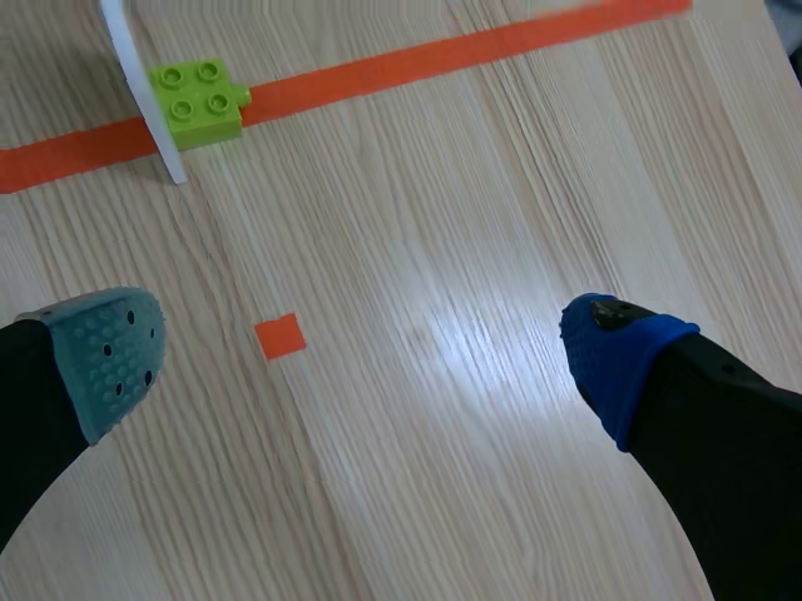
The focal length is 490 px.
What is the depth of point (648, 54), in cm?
31.7
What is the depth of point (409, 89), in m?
0.273
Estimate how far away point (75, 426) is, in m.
0.094
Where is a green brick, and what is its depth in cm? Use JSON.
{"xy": [202, 103], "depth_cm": 22.4}
